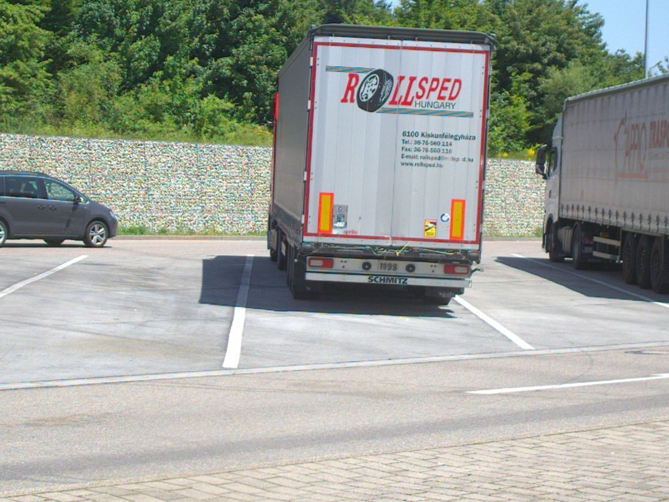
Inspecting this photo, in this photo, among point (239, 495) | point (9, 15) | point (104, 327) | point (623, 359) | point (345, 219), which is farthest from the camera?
point (9, 15)

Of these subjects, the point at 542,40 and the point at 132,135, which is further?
the point at 542,40

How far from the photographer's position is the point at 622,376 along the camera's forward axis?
18.6 meters

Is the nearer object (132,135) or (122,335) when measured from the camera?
(122,335)

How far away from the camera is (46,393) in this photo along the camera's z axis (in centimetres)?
1609

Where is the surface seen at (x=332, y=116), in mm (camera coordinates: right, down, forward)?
(-34, -2037, 29115)

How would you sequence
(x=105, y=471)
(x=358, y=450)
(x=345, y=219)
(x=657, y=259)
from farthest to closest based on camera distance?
1. (x=657, y=259)
2. (x=345, y=219)
3. (x=358, y=450)
4. (x=105, y=471)

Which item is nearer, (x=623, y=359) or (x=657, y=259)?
(x=623, y=359)

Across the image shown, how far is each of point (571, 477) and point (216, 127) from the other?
48.3 metres

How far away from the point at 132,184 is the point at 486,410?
37892 millimetres

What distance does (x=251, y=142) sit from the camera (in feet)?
183

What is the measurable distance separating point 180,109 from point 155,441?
148ft

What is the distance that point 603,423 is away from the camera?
1402 cm

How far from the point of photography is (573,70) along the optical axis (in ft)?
227

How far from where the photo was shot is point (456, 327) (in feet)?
82.2

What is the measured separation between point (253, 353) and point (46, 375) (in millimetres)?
3469

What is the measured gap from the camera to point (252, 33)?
59746 mm

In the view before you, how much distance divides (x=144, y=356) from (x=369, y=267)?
774cm

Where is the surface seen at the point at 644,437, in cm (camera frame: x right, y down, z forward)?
(197, 118, 1214)

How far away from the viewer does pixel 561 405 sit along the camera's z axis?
15.4 m

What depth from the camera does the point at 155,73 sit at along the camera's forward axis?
187 ft

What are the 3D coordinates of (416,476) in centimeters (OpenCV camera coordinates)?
(44, 120, 1020)

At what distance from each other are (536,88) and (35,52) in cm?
2310
